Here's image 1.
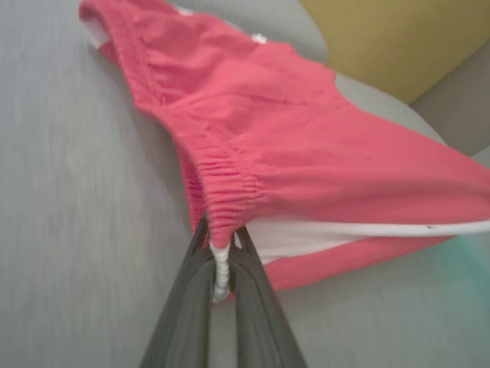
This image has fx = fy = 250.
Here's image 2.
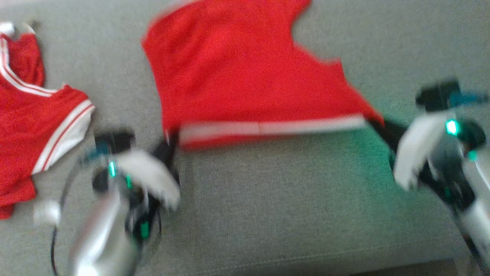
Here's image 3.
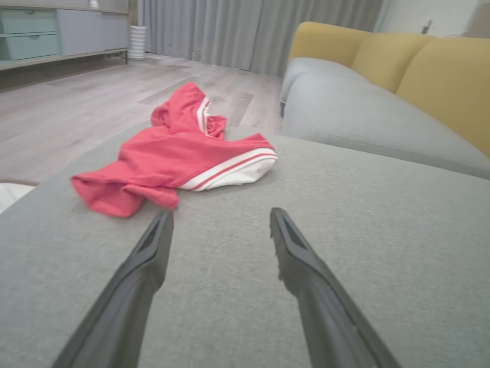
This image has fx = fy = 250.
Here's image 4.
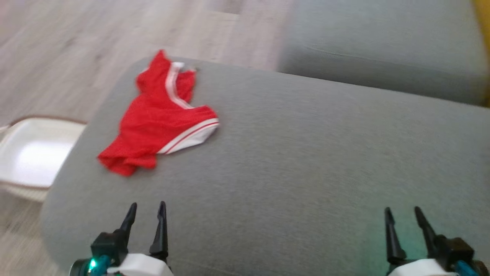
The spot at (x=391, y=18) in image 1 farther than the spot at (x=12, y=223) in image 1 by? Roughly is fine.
0.52 metres
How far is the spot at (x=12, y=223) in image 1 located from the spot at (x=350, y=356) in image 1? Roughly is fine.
0.18 metres
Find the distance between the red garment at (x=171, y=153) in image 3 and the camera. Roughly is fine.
0.29 metres
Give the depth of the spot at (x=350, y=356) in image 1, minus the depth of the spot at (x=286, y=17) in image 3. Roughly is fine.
-3.23 metres
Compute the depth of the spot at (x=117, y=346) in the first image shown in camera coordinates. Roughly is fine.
0.09 metres
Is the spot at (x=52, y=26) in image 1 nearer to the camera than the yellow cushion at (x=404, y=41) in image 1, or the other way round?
the spot at (x=52, y=26) in image 1
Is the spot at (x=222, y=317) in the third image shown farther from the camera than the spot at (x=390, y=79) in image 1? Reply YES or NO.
NO
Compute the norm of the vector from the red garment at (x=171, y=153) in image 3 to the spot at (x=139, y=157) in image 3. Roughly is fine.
0.04 metres
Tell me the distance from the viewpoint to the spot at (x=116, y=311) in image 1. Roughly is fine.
0.09 metres
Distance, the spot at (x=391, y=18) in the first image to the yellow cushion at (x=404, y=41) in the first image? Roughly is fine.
0.06 metres
